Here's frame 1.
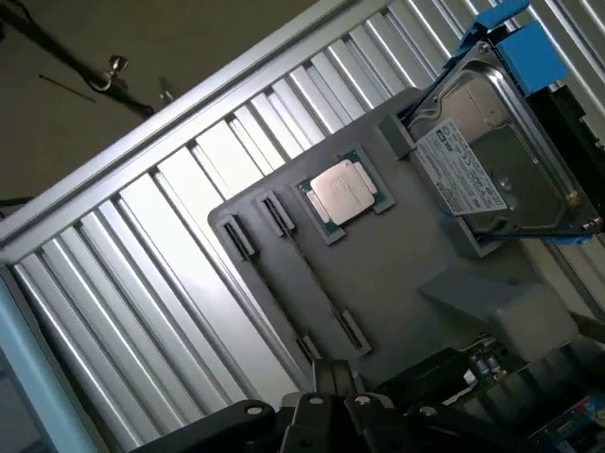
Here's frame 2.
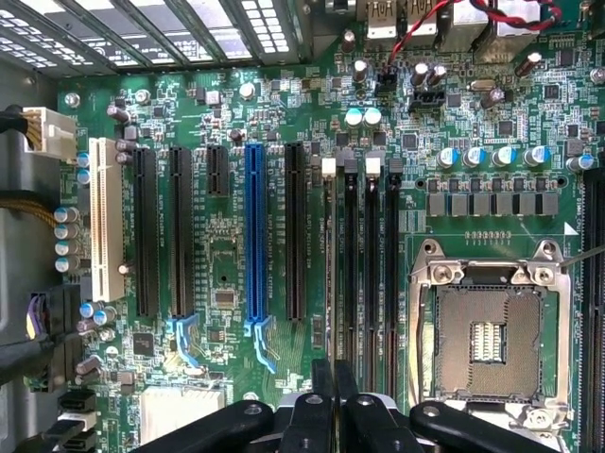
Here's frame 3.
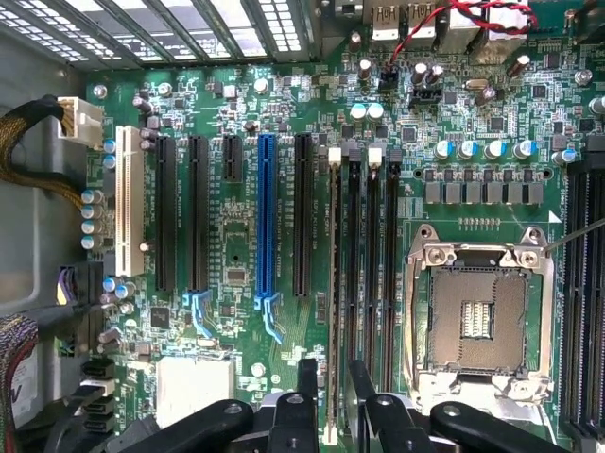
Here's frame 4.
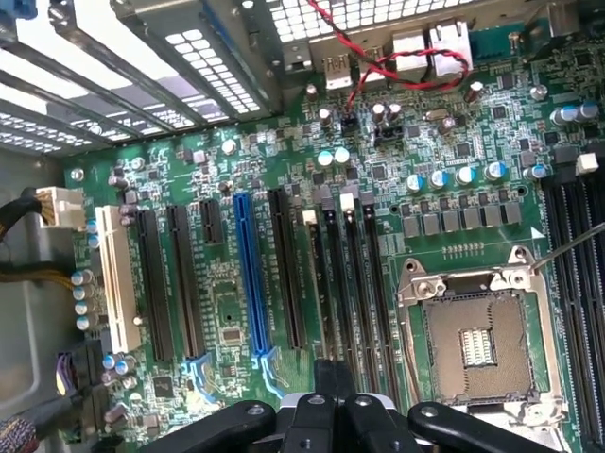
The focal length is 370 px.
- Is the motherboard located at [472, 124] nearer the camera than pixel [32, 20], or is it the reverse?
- pixel [32, 20]
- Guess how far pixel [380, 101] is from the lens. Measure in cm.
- roughly 20.7 cm
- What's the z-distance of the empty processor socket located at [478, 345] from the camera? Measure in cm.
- roughly 19.9 cm
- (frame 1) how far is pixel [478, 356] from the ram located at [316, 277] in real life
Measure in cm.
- roughly 12.8 cm
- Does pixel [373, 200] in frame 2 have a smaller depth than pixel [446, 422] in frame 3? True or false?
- false
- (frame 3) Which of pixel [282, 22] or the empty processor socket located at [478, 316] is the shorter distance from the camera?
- pixel [282, 22]
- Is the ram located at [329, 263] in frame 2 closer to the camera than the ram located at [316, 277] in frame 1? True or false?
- true
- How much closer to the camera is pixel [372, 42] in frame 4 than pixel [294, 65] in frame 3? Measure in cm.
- 2.9 cm
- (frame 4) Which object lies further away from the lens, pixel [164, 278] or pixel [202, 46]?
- pixel [164, 278]
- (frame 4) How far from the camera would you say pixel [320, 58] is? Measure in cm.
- roughly 19.2 cm
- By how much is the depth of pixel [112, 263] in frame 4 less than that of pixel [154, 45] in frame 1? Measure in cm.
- 97.3 cm
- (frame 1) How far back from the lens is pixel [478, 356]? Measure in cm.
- roughly 24.7 cm
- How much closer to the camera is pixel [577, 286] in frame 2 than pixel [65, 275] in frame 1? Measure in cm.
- 13.5 cm
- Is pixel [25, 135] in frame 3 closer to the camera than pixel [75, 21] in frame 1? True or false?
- true
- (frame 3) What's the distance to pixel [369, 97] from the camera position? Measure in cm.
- roughly 20.7 cm
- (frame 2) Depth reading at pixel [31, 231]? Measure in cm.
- roughly 19.9 cm
